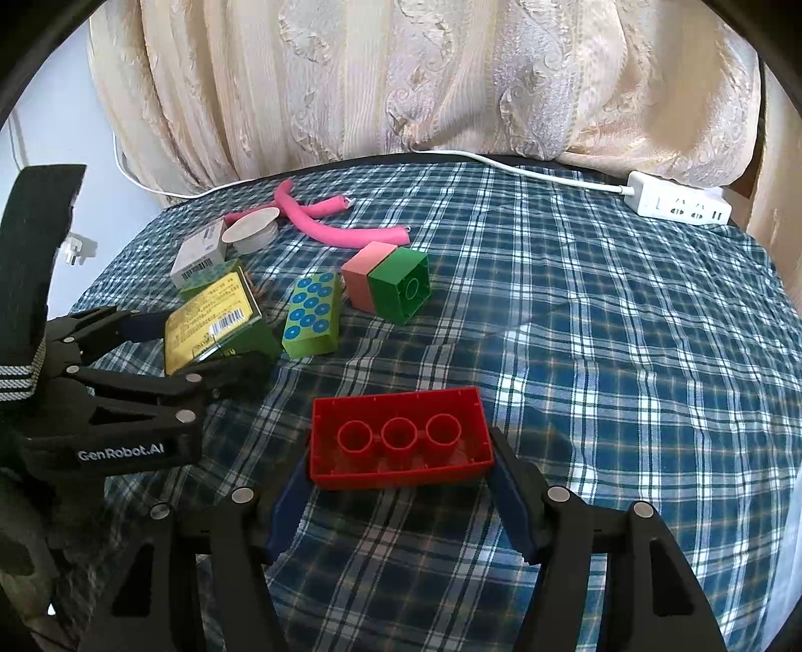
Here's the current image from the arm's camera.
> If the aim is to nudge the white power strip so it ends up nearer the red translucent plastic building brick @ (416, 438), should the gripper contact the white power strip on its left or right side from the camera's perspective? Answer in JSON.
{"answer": "right"}
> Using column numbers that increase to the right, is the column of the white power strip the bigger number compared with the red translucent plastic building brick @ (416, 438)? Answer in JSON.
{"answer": "yes"}
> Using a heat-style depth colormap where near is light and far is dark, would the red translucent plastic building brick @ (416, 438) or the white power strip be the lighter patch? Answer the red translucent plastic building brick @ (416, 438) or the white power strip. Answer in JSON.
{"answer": "the red translucent plastic building brick"}
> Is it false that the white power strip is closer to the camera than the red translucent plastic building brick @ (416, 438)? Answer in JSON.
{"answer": "yes"}
